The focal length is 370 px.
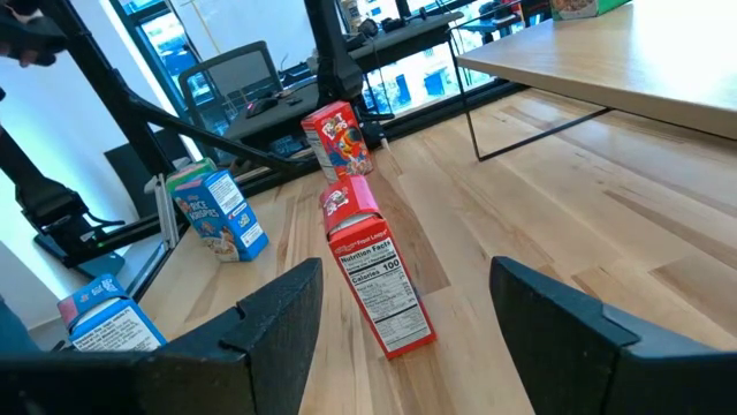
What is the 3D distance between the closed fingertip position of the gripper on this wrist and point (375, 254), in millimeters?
133

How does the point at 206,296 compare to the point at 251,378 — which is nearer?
the point at 251,378

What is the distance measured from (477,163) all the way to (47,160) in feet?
11.385

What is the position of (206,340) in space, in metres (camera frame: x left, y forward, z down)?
(0.028, 0.061, 0.022)

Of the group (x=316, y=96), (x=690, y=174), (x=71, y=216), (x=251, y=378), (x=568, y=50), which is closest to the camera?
(x=251, y=378)

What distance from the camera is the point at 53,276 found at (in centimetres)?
255.1

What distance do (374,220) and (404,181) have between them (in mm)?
337

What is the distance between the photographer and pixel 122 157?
3.363 metres

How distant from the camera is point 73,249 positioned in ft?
2.502

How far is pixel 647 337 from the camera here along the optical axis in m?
0.060

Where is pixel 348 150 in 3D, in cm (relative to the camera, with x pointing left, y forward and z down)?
(4.5, 60.9, -9.4)

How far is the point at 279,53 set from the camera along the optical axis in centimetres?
329.1

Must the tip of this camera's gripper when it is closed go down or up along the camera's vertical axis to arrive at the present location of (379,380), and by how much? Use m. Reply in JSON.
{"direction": "down", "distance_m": 0.110}

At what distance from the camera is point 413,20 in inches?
49.81

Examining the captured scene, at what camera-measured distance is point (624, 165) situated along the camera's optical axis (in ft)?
1.320

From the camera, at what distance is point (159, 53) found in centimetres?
326.4

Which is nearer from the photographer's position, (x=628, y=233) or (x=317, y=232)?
(x=628, y=233)

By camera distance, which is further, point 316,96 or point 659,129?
point 316,96

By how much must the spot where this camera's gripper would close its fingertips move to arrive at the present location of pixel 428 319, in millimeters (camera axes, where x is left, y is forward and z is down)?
(-30, 174, 66)

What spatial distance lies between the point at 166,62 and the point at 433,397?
12.677 ft

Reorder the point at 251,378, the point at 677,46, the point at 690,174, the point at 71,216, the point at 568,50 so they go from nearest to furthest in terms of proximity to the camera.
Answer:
the point at 251,378, the point at 677,46, the point at 568,50, the point at 690,174, the point at 71,216

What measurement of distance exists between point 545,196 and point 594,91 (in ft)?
0.626

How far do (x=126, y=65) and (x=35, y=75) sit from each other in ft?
2.000

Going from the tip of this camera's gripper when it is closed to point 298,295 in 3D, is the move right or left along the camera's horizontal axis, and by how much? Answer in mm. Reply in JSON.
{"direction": "left", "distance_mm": 27}

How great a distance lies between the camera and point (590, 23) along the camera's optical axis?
36.9cm

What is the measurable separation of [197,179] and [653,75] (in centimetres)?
46.4

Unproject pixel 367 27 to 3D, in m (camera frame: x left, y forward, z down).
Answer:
(0.030, 1.381, -0.671)
